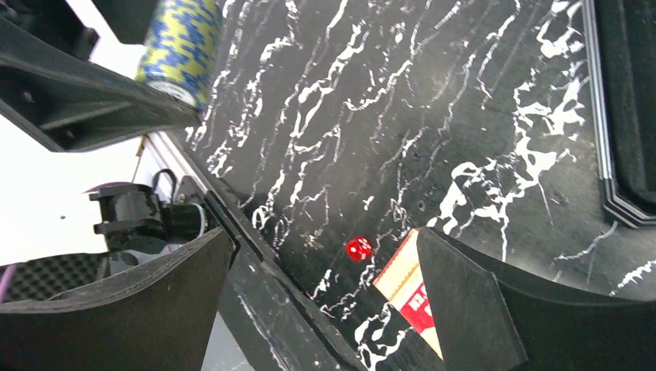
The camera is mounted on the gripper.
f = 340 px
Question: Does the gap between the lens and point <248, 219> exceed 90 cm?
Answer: no

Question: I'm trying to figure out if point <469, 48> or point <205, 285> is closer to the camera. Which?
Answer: point <205, 285>

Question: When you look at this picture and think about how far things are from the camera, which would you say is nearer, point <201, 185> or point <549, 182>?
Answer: point <549, 182>

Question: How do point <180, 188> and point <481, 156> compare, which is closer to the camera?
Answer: point <481, 156>

